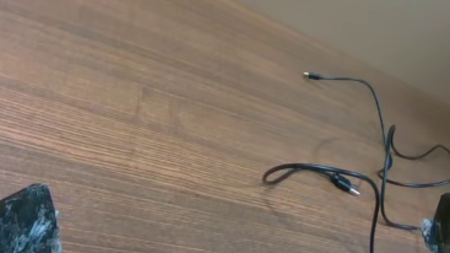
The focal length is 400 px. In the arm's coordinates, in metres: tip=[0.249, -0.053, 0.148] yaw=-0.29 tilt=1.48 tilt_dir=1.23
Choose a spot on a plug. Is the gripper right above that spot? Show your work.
Plug: pixel (342, 183)
Going straight down, the gripper lands: below the image
Error right in the image: about 0.209 m
Error up in the image: about 0.228 m
Image right, in the arm's axes = (cos(yaw), sin(yaw)) = (cos(-0.29), sin(-0.29)) = (0.958, -0.286)
Image up, in the arm's axes = (-sin(yaw), cos(yaw)) = (0.286, 0.958)
Move = error right * image right + error up * image up = 0.209 * (0.958, -0.286) + 0.228 * (0.286, 0.958) = (0.265, 0.159) m
Goal = tip + move = (0.249, -0.053) + (0.265, 0.159) = (0.514, 0.106) m
Length of the move = sqrt(0.265^2 + 0.159^2) = 0.309 m
Lined up (within 0.02 m)? 0.309 >= 0.02, so no
